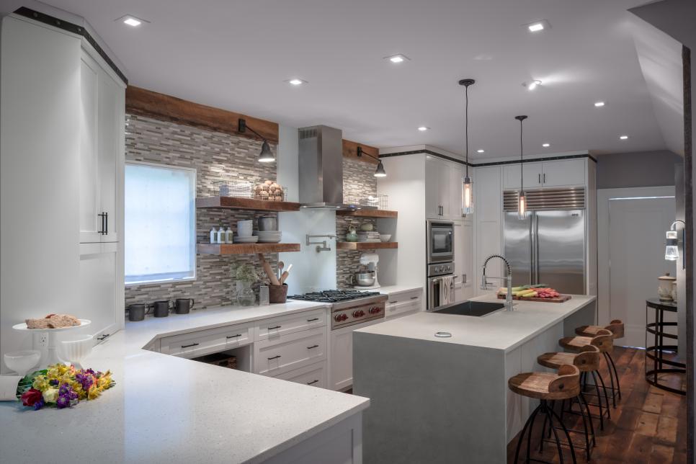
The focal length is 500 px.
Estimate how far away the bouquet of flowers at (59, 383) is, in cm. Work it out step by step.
Edge pixels: (18, 400), (108, 370)
Real size ≈ 35.2 cm
Size in the image = √((108 - 18)² + (400 - 370)²) = 95 px
Depth = focal length × real size / size in the image = 500 × 35.2 / 95 = 185.3 cm
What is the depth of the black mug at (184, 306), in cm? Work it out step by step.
Edge pixels: (174, 305), (193, 305)
Real size ≈ 14.6 cm
Size in the image = 193 - 174 = 19 px
Depth = focal length × real size / size in the image = 500 × 14.6 / 19 = 384.2 cm
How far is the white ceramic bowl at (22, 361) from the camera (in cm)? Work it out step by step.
Edge pixels: (3, 359), (40, 359)
Real size ≈ 15.0 cm
Size in the image = 40 - 3 = 37 px
Depth = focal length × real size / size in the image = 500 × 15.0 / 37 = 202.7 cm
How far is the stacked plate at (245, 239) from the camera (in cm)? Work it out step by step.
Edge pixels: (233, 239), (258, 239)
Real size ≈ 21.5 cm
Size in the image = 258 - 233 = 25 px
Depth = focal length × real size / size in the image = 500 × 21.5 / 25 = 430.0 cm
